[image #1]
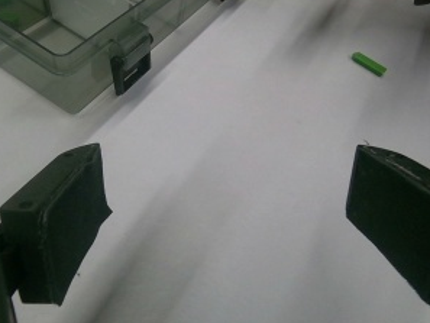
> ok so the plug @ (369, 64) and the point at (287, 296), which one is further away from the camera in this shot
Ranking the plug @ (369, 64) and the point at (287, 296) by depth, the farther comes out as the plug @ (369, 64).
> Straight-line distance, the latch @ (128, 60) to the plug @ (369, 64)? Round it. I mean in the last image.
The distance of the latch @ (128, 60) from the plug @ (369, 64) is about 0.17 meters.
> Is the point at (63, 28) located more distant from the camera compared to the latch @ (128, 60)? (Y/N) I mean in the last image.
Y
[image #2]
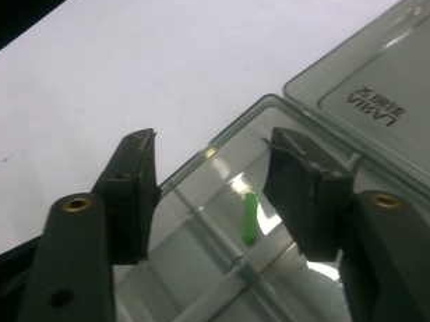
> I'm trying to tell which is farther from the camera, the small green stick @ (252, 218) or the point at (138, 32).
Of the small green stick @ (252, 218) and the point at (138, 32), the more remote from the camera is the point at (138, 32).
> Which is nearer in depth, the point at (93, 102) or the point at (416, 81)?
Out of the point at (93, 102) and the point at (416, 81), closest to the camera is the point at (416, 81).
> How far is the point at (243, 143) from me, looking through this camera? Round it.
The point at (243, 143) sits 0.19 meters from the camera.
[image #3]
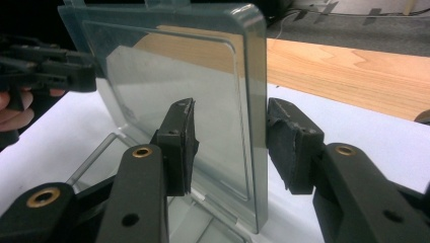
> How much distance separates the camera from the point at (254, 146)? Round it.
The camera sees the point at (254, 146) at a depth of 0.10 meters.
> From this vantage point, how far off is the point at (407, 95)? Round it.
The point at (407, 95) appears at a camera distance of 0.22 meters.
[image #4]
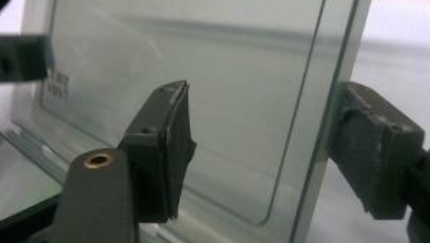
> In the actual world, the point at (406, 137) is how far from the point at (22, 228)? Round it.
The point at (406, 137) and the point at (22, 228) are 0.08 meters apart.
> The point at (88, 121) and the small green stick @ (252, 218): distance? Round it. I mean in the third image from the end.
A string stretched from the point at (88, 121) to the small green stick @ (252, 218) would measure 0.14 meters.
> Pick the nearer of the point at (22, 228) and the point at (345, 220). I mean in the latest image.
Looking at the point at (22, 228) and the point at (345, 220), the camera sits closer to the point at (22, 228).
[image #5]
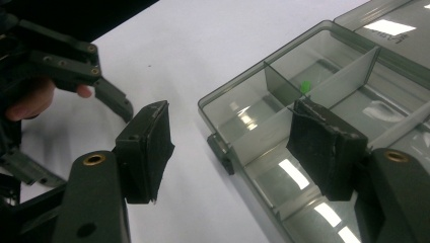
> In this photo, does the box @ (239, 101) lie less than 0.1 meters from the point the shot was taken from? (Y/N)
N
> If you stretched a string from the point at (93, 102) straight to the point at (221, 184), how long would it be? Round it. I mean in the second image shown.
A straight line from the point at (93, 102) to the point at (221, 184) would be 0.13 meters long.
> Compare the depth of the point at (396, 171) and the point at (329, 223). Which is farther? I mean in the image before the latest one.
Measured from the camera, the farther of the point at (396, 171) and the point at (329, 223) is the point at (329, 223).
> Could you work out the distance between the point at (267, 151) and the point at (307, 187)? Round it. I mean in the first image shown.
The direct distance between the point at (267, 151) and the point at (307, 187) works out to 0.03 meters.
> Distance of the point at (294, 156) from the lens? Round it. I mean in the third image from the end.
The distance from the camera to the point at (294, 156) is 0.08 meters.
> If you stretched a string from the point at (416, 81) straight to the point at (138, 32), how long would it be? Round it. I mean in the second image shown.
The point at (138, 32) lies at a distance from the point at (416, 81) of about 0.21 meters.
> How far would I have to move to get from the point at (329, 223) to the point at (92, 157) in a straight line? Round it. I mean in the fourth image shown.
From the point at (329, 223) to the point at (92, 157) it is 0.09 meters.
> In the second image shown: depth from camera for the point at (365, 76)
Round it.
The point at (365, 76) sits 0.19 meters from the camera.
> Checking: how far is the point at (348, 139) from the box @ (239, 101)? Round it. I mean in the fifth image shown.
The estimated distance from the box @ (239, 101) to the point at (348, 139) is 0.13 meters.
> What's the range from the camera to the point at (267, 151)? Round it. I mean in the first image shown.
The point at (267, 151) has a depth from the camera of 0.18 meters.
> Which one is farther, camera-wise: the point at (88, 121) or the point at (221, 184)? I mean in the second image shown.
Of the point at (88, 121) and the point at (221, 184), the camera is farther from the point at (88, 121).
